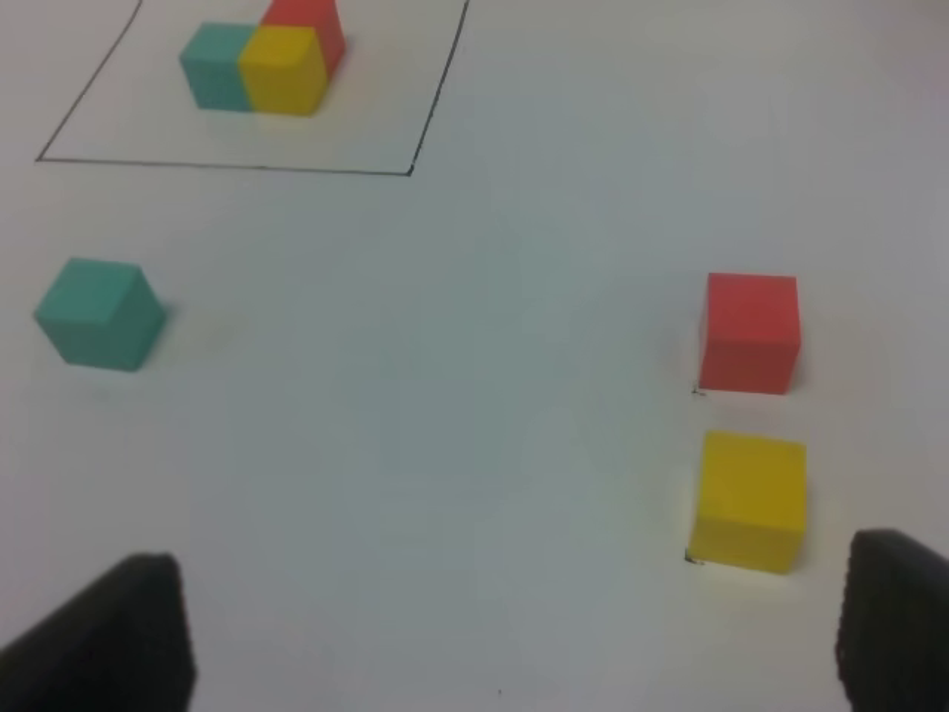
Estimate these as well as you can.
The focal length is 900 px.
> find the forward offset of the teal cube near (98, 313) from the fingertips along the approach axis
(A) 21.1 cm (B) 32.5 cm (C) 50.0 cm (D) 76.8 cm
B
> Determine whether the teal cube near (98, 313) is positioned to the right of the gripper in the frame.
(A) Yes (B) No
B
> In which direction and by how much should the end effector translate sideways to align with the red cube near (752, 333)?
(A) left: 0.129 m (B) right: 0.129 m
B
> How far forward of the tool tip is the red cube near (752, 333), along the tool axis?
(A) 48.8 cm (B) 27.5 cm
B
